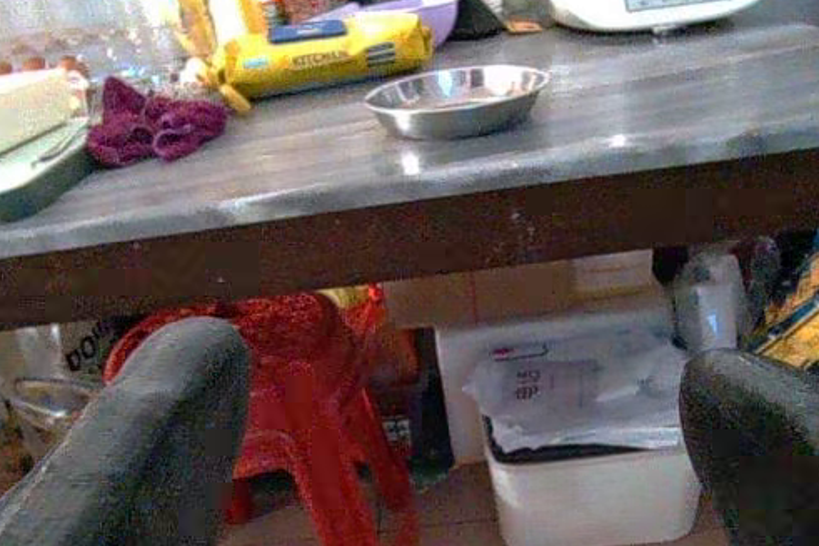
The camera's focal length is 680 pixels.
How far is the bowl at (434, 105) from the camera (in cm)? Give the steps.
Physical span ≈ 12.7 cm
Endpoints: (375, 113), (539, 93)
Span in pixels = √((539 − 375)² + (113 − 93)²) = 165 px
Depth = focal length × physical span ÷ span in pixels = 680 × 12.7 ÷ 165 = 52.3 cm
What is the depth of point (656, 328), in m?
1.018
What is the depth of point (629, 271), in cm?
105.7
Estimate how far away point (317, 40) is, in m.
0.741
